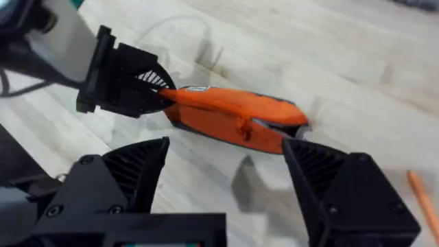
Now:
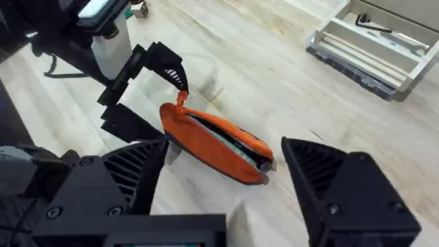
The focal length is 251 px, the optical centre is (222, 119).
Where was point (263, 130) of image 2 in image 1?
[283, 89]
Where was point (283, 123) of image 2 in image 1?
[304, 74]
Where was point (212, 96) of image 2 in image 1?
[212, 62]
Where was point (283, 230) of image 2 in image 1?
hidden
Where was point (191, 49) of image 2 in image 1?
[172, 11]
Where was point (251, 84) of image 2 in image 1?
[255, 36]
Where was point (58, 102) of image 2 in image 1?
[47, 112]
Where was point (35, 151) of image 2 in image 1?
[30, 184]
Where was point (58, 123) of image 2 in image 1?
[54, 135]
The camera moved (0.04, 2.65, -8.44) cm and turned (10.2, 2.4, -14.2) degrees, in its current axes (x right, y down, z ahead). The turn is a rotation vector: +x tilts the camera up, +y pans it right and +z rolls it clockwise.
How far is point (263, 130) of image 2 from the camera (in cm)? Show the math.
Same point in image 1: (283, 89)
Lens distortion: small
With the camera's turn undone = (283, 89) rotated by (-10.2, -2.4, 14.2) degrees = (272, 148)
Parallax in y = 148 - 130 = 18 px
Pixels from centre = 148 - 119 = 29 px
Depth = (focal length * move down - pixels from centre * move ahead) / parallax = (251 * 2.65 - 29 * (-8.44)) / 18 = (665.15 - (-244.76)) / 18 = 909.91 / 18 = 50.6 cm
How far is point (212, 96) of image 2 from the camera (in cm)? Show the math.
Same point in image 1: (212, 62)
Lens distortion: small
With the camera's turn undone = (212, 62) rotated by (-10.2, -2.4, 14.2) degrees = (210, 105)
Parallax in y = 105 - 96 = 9 px, too small to triangulate
Depth ~ 55.4 cm
